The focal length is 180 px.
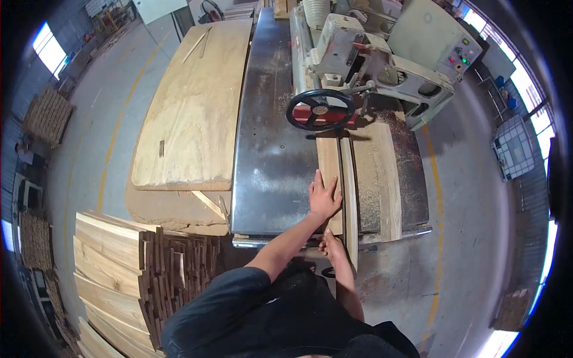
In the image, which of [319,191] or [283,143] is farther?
[283,143]

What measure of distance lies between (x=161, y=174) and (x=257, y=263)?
0.608 m

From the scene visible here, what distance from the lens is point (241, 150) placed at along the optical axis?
713mm

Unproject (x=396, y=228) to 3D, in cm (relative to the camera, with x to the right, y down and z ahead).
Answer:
(46.9, 20.3, 63.3)

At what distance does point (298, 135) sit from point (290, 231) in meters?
0.416

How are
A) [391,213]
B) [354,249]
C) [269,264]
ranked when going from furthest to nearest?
1. [391,213]
2. [354,249]
3. [269,264]

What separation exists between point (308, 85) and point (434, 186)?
76.64 inches

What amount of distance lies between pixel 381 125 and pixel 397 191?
1.054 feet

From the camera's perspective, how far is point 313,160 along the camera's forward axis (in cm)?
69.8

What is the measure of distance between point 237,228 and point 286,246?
293 millimetres

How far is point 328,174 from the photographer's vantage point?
2.233 feet

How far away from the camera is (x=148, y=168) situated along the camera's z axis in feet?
2.204

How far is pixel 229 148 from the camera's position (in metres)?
0.724

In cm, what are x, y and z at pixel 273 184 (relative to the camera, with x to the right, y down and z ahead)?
(-3.5, 1.8, 67.7)

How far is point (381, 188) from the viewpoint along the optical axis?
26.96 inches

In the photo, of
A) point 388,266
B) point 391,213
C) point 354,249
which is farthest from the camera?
point 388,266

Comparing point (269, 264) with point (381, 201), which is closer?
point (269, 264)

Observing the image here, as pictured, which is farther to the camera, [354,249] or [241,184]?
[241,184]

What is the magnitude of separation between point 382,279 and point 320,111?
1.616 m

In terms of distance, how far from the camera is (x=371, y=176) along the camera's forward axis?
70.2 cm

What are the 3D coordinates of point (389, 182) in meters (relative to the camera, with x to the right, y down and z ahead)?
(0.452, 0.011, 0.681)

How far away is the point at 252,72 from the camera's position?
0.809 metres

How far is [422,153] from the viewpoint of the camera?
1638mm
